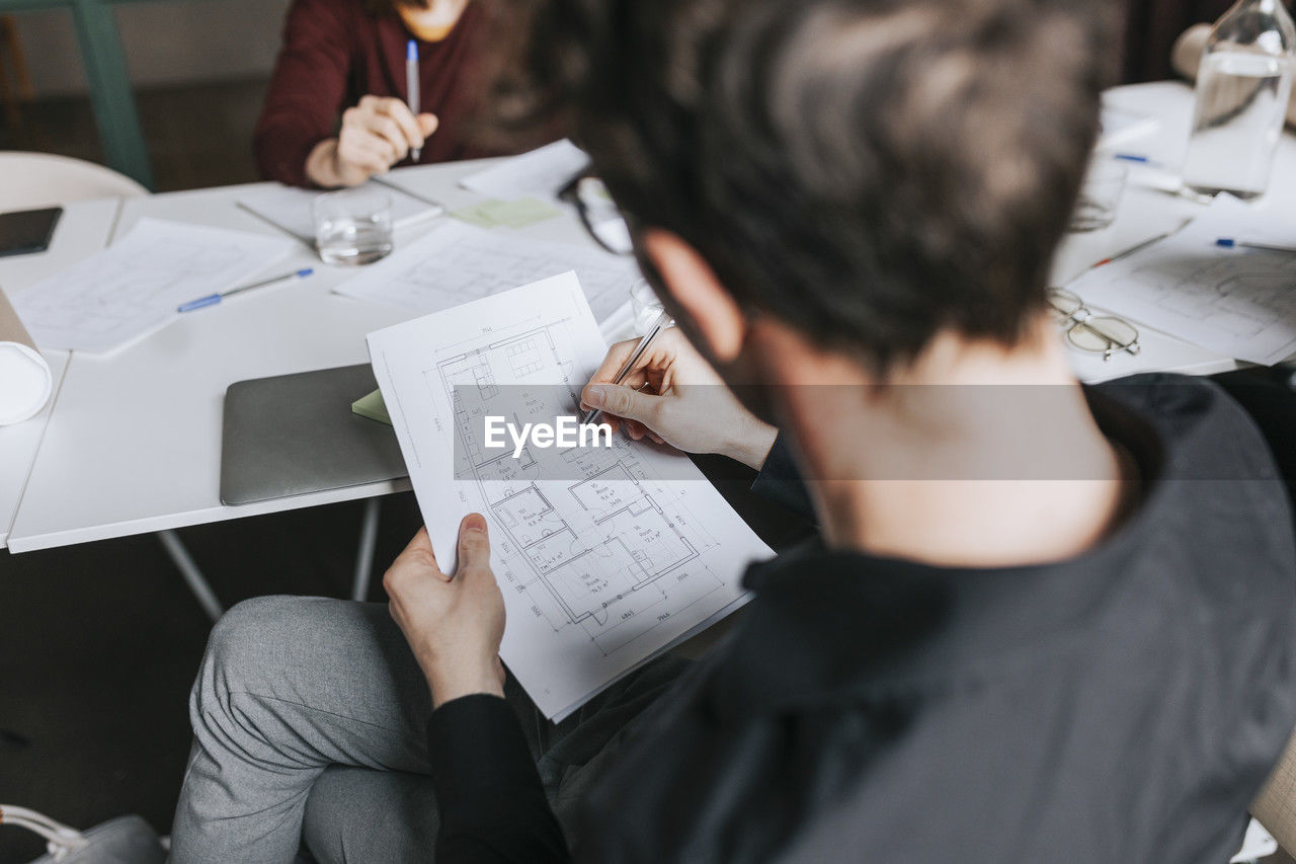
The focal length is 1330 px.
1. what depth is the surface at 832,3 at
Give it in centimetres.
The camera is separated from the surface at 832,3 by 61.3 centimetres.
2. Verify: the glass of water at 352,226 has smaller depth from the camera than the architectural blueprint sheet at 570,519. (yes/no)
No.
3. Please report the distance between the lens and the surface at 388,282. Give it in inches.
The surface at 388,282 lies at roughly 50.2 inches from the camera.
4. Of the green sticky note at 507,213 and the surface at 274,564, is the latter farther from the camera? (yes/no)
Yes.
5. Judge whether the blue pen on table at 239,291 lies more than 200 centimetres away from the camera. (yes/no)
No.
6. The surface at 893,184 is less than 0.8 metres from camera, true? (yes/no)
Yes.
